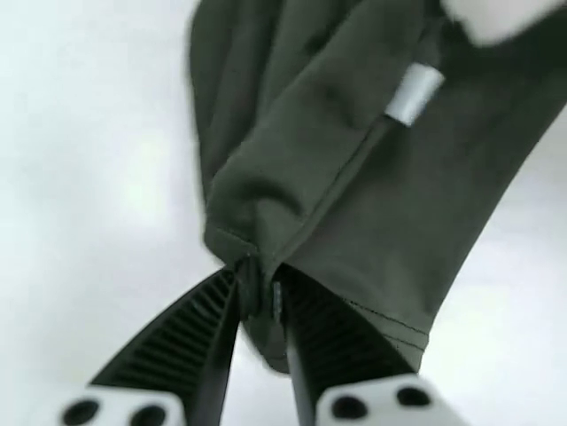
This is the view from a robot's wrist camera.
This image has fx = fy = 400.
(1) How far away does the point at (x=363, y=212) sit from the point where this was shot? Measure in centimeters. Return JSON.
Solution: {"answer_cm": 18}
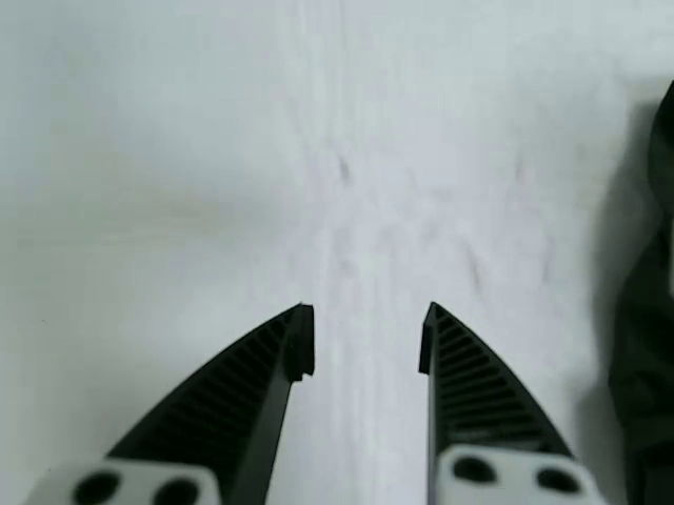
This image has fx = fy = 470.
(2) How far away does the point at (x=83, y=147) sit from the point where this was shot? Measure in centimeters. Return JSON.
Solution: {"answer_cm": 22}
